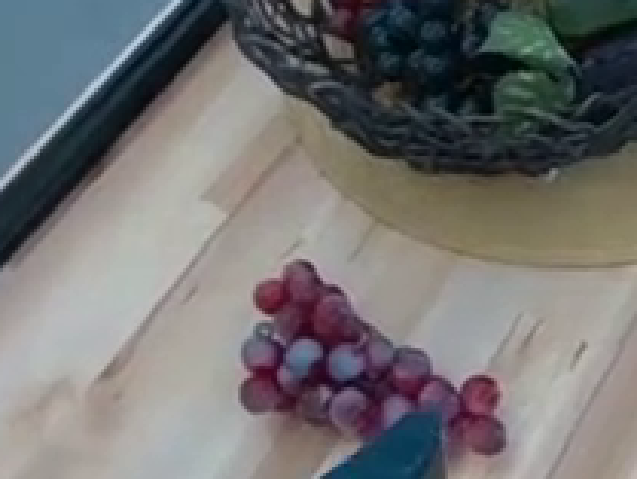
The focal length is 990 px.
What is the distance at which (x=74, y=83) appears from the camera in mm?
1869

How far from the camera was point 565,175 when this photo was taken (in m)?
0.530

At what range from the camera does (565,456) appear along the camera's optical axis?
0.448 meters

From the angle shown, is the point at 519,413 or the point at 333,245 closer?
the point at 519,413

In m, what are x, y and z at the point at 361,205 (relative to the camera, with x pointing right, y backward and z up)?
(0.025, -0.552, 0.018)

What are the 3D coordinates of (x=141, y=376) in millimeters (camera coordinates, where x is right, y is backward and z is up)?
(-87, -528, -71)

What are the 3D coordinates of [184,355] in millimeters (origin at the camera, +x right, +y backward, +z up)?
(-66, -529, -60)

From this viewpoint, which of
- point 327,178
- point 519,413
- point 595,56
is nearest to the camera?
point 519,413

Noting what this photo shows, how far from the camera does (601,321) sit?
47.9 cm

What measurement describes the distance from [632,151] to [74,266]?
0.314 metres

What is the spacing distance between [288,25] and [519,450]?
0.939 feet

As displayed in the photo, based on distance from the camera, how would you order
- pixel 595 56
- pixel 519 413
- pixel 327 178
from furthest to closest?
pixel 327 178 → pixel 595 56 → pixel 519 413

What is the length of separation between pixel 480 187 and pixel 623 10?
0.122m

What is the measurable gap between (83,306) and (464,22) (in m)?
0.253

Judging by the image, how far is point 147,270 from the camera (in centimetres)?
56.5

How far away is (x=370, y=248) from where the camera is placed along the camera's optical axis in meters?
0.537

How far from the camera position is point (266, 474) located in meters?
0.482

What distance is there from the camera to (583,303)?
0.487 meters

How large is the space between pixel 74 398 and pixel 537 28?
11.78 inches

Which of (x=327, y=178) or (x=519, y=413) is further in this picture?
(x=327, y=178)

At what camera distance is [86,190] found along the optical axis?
0.605 m

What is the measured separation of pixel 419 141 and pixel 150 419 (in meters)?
0.192
